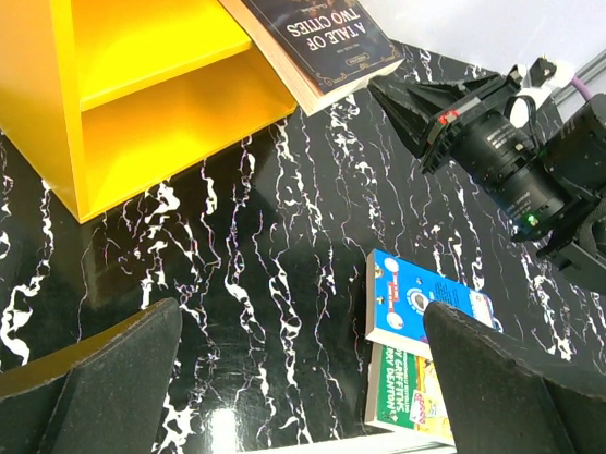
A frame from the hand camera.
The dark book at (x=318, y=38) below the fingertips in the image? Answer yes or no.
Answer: No.
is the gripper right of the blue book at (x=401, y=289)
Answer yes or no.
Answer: No
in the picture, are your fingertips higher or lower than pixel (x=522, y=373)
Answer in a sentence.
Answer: The fingertips are higher in the picture.
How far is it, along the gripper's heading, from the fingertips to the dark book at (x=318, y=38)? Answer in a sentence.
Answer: Measured along the approach axis, the fingertips are short of the dark book at (x=318, y=38) by 0.338 m.
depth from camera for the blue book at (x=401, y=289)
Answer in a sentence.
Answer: Along the camera's viewing axis, the blue book at (x=401, y=289) is 0.554 m out.
